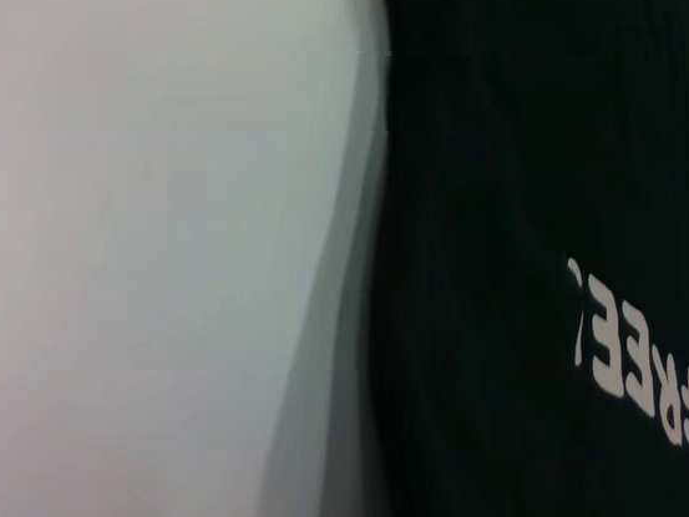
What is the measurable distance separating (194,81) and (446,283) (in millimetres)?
103

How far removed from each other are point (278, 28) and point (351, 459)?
123 millimetres

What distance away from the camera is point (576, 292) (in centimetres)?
33.4

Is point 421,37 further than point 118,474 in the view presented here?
Yes

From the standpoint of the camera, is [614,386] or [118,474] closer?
[118,474]

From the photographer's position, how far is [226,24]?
203 mm

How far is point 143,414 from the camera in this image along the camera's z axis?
0.509 ft

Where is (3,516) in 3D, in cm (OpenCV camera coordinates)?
(-5.7, 4.4, 12.9)

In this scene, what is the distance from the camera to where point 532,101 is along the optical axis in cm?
35.1

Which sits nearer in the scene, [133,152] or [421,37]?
[133,152]

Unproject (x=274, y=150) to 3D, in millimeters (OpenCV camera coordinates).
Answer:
(-19, -29, 206)

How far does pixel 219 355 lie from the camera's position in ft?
0.572

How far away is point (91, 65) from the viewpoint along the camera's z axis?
166 mm

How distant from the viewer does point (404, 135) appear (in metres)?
0.250

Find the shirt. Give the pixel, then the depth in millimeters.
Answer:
(530, 157), 335 millimeters

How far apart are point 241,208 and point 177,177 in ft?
0.065

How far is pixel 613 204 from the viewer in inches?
15.88

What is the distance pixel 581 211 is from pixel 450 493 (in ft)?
0.646
